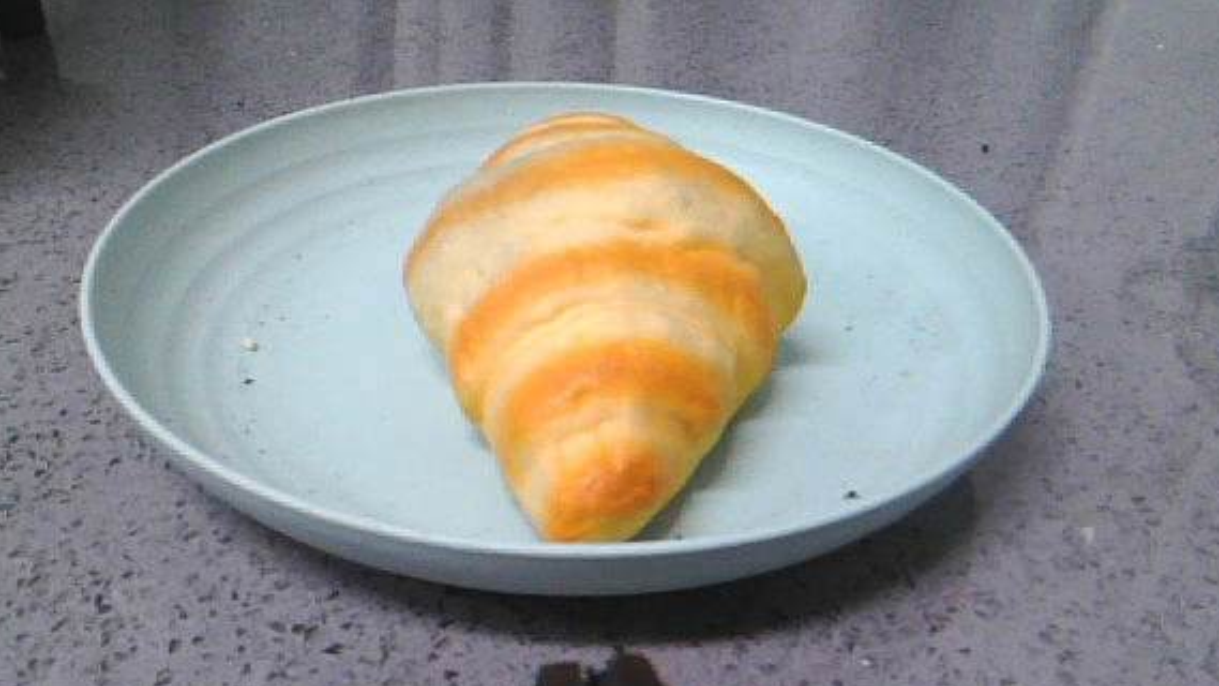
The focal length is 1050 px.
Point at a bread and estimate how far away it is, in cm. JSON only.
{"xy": [607, 307], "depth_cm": 19.3}
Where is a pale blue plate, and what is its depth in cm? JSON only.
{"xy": [236, 369], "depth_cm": 23.3}
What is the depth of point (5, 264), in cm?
27.2
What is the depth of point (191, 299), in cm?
24.5
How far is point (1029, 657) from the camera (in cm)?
18.4
